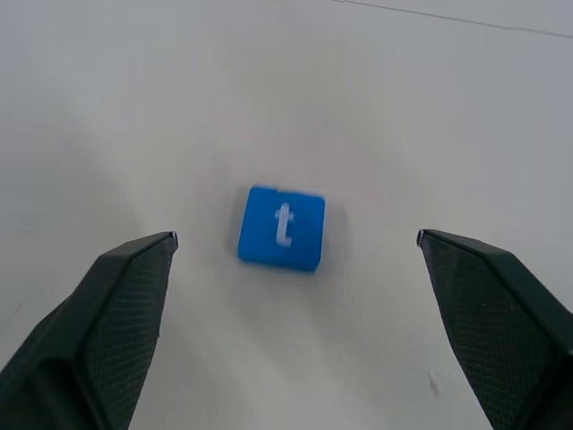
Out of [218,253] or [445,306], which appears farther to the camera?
[218,253]

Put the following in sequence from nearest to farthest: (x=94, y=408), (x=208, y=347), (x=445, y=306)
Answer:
(x=94, y=408) → (x=445, y=306) → (x=208, y=347)

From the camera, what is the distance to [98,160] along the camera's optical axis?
16.2 centimetres

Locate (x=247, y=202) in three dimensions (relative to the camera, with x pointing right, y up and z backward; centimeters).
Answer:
(-1.4, 0.5, -14.5)

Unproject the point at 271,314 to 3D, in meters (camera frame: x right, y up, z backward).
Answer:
(-0.004, -0.038, -0.135)

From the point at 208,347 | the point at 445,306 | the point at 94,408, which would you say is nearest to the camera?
the point at 94,408

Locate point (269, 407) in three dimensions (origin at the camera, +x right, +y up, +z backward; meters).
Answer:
(-0.004, -0.065, -0.119)

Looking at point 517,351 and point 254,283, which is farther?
point 254,283

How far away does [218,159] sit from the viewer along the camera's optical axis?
16.5cm

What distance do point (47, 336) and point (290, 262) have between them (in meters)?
0.09

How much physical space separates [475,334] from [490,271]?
0.048 feet

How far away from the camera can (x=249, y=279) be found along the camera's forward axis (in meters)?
0.14

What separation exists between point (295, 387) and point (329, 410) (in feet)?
0.04

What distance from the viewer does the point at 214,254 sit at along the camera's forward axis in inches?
5.66

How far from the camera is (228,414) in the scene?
0.379 ft

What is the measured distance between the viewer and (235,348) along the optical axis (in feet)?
0.41

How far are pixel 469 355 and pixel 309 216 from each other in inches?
3.11

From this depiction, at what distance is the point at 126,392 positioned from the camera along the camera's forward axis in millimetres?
70

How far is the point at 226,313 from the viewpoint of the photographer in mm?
132

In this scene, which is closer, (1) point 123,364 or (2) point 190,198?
(1) point 123,364

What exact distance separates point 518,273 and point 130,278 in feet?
0.25

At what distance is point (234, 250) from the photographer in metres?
0.15
